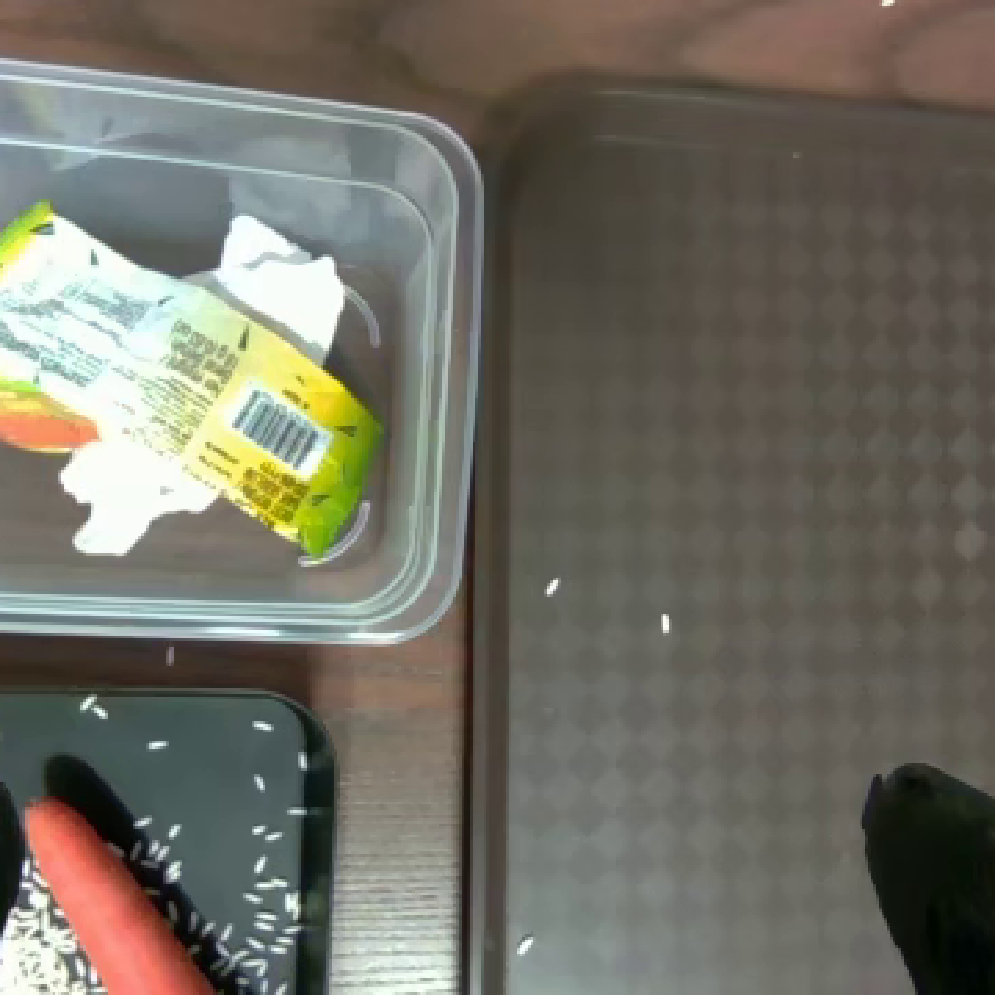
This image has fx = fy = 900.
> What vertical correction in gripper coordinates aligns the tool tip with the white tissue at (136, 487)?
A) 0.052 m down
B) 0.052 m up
A)
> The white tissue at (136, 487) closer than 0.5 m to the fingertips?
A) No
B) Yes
B)
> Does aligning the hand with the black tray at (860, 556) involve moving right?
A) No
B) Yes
B)
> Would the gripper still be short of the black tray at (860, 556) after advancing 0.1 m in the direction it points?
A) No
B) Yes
B)
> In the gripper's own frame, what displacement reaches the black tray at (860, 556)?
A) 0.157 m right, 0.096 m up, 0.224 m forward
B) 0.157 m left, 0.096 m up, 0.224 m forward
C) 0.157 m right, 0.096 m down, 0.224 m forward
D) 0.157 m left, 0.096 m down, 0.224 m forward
C)
